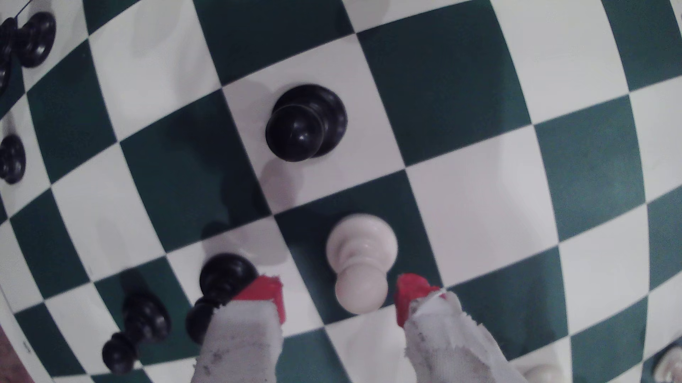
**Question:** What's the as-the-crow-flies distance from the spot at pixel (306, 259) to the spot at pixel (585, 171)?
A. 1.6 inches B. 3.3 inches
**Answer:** B

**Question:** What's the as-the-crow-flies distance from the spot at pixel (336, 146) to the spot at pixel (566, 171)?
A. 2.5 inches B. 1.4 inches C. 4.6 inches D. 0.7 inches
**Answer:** A

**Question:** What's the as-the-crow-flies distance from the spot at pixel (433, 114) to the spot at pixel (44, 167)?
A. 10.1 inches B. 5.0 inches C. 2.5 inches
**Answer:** B

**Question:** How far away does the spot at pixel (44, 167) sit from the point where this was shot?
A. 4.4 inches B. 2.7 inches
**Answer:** A

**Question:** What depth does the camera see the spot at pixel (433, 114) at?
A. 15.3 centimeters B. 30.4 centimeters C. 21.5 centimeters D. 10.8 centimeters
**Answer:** D

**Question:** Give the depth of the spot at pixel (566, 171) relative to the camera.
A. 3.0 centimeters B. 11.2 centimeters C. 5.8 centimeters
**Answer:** B

